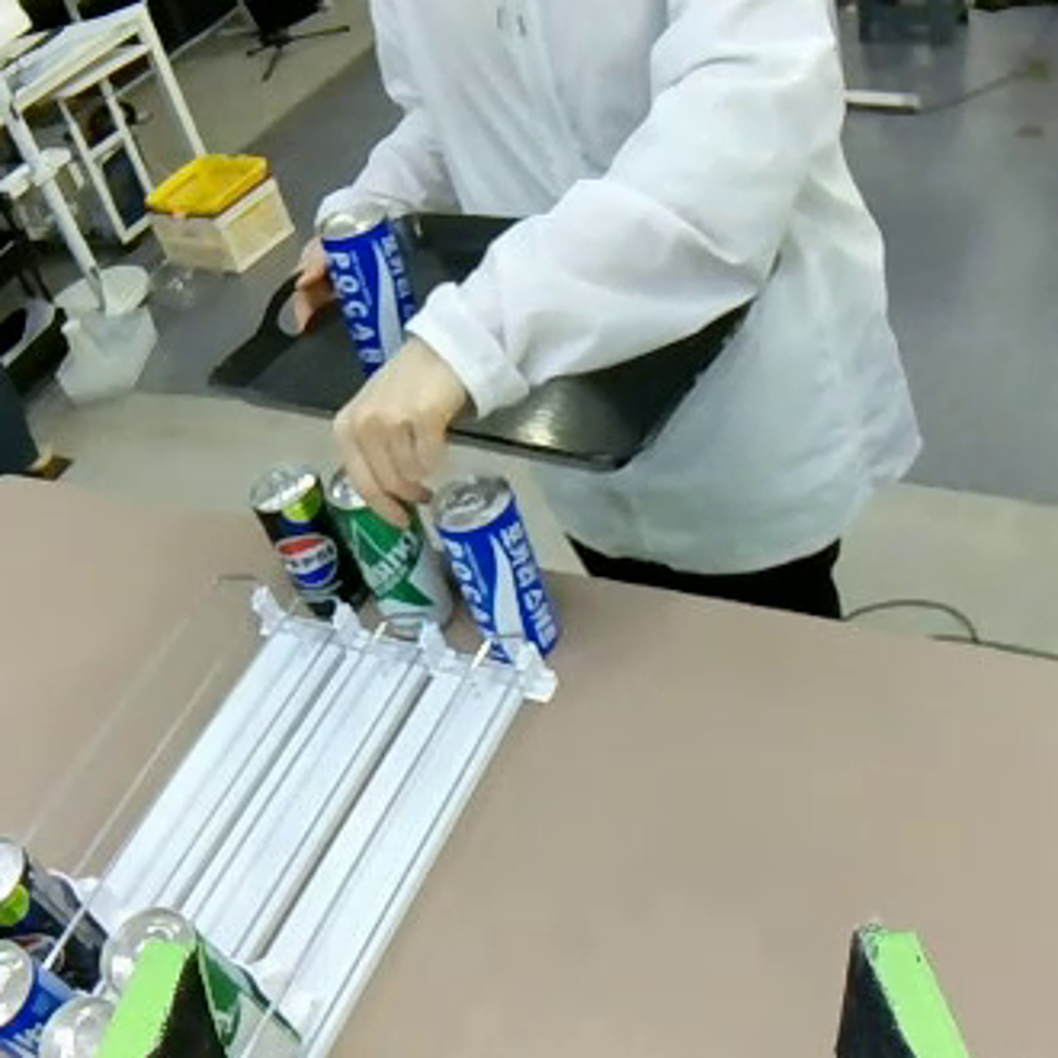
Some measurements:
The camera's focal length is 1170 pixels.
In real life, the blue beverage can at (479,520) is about 112 millimetres long.
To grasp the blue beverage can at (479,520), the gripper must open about 48 millimetres.
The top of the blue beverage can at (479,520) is 122 millimetres above the table.
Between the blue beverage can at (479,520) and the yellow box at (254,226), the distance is 2759 millimetres.
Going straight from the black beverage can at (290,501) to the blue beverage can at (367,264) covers 178 millimetres.
